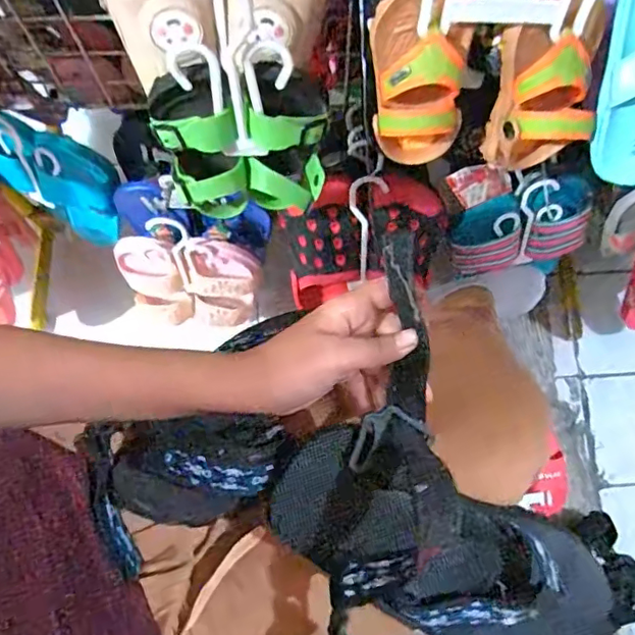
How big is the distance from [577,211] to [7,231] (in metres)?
0.83

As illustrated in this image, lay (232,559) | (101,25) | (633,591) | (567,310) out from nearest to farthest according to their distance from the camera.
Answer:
(232,559)
(101,25)
(633,591)
(567,310)

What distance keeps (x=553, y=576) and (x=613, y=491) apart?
2.574 feet

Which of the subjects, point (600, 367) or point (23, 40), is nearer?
point (23, 40)

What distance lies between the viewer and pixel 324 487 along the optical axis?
345mm

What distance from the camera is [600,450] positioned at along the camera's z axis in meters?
1.03

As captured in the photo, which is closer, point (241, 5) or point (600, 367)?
point (241, 5)

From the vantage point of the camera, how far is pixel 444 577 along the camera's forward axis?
1.134 ft

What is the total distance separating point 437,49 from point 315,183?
0.17m

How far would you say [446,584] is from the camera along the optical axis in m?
0.35

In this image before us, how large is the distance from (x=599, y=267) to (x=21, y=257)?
3.325 feet

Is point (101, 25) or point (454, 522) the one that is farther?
point (101, 25)

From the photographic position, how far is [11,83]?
75.8 centimetres

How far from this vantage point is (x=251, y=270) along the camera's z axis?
793mm

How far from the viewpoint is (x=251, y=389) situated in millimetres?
335

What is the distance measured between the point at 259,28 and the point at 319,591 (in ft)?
1.34

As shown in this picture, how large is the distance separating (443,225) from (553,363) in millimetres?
481

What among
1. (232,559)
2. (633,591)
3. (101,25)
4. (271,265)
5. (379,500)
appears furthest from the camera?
(633,591)

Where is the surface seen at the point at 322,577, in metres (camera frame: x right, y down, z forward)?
(0.003, 0.172, 0.371)

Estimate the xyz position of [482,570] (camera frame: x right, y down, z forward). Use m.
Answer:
(0.103, 0.157, 0.346)

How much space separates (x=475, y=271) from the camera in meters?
0.84

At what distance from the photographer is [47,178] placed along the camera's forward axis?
777 millimetres

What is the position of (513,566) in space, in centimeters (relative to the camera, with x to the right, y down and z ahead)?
(12.3, 15.6, 34.8)
